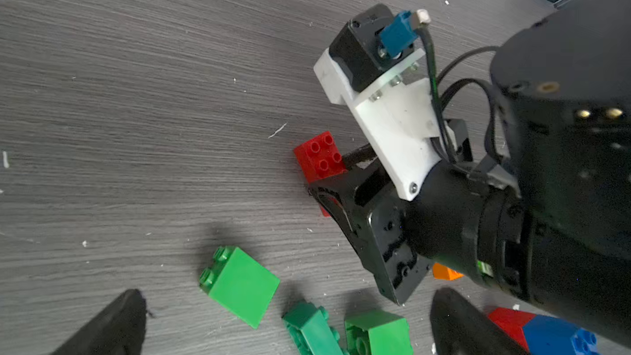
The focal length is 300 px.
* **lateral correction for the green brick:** left
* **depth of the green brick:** 0.191 meters
